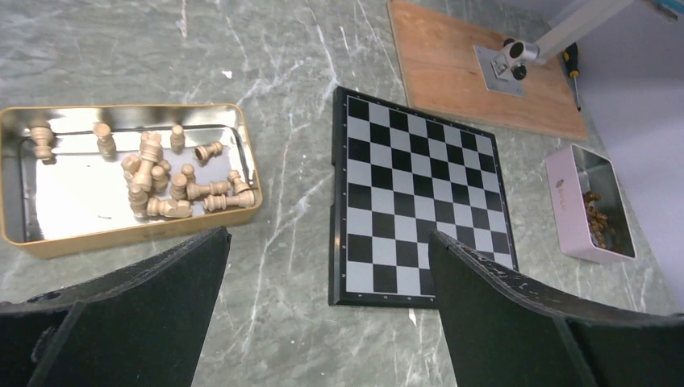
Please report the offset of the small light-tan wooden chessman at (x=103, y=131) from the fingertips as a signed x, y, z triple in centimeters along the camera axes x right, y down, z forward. (-20.7, -7.5, 16.1)
